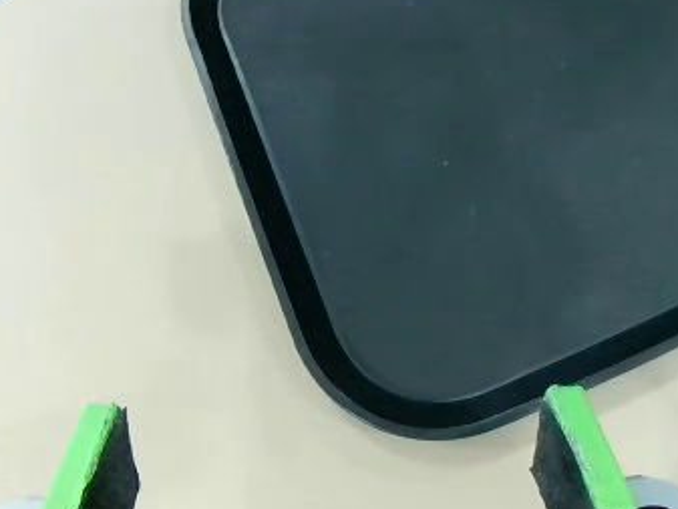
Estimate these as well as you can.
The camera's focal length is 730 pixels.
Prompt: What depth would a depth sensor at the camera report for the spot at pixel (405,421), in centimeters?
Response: 27.1cm

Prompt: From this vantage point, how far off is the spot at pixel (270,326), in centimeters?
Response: 30.2cm

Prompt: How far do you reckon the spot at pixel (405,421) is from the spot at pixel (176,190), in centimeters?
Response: 14.4cm

